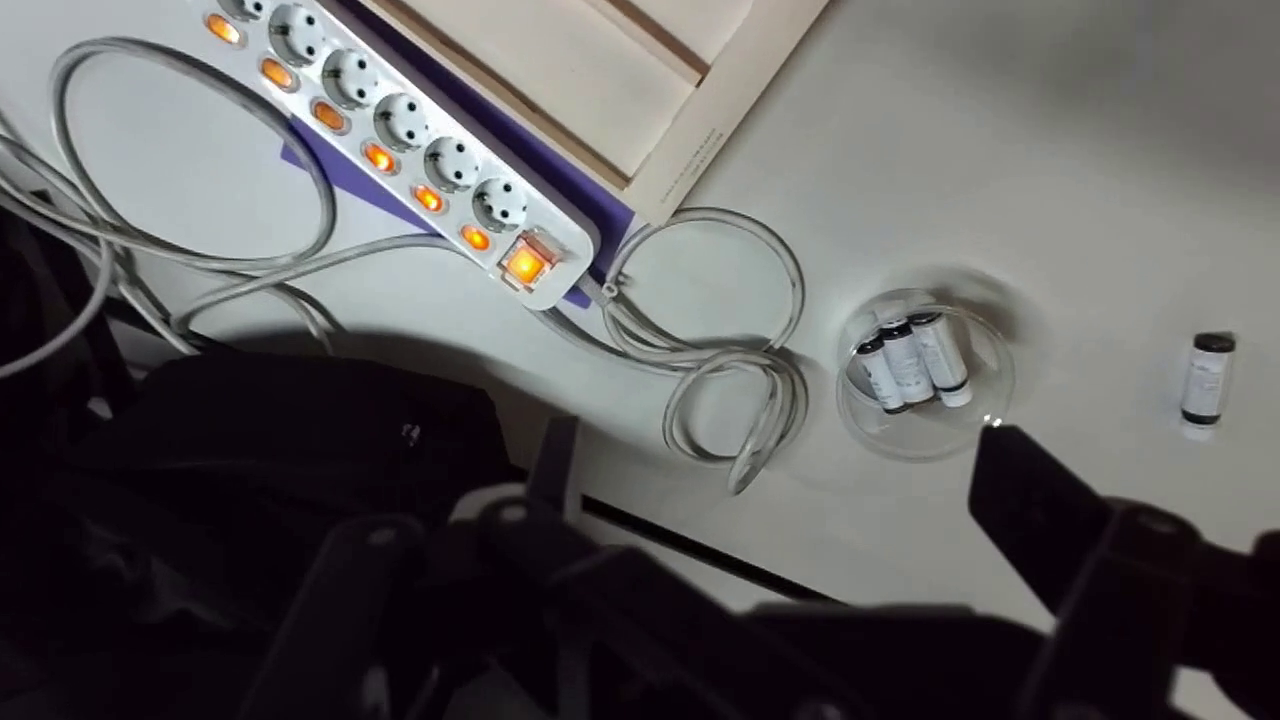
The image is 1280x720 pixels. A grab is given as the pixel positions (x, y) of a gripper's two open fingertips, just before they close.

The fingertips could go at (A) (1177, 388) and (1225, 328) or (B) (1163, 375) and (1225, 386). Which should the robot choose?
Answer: B

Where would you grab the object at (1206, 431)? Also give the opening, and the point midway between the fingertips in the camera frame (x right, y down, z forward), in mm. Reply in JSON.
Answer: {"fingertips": [[1147, 379], [1241, 399]], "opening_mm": 73, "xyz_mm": [417, 20, 557]}

